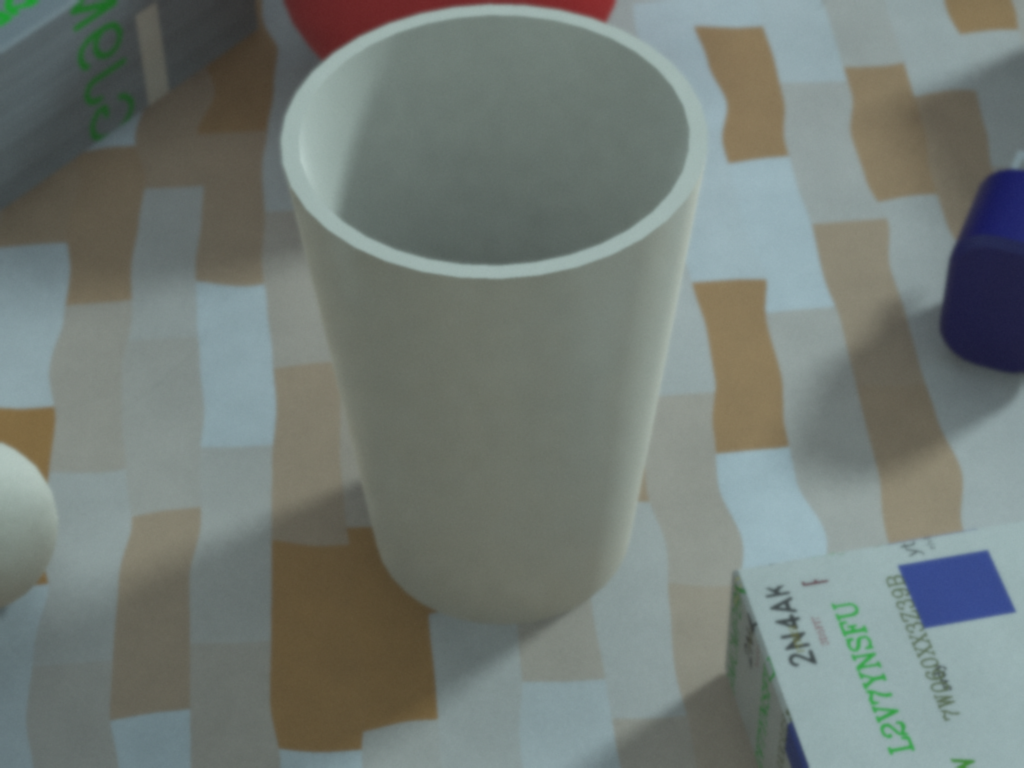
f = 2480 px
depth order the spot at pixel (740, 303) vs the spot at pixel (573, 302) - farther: the spot at pixel (740, 303)
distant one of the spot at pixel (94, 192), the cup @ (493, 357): the spot at pixel (94, 192)
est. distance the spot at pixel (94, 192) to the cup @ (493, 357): 0.18 m
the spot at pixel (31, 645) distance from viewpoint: 0.46 m
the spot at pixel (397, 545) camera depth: 0.46 m
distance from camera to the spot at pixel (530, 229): 0.46 m
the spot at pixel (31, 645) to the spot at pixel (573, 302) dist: 0.13 m
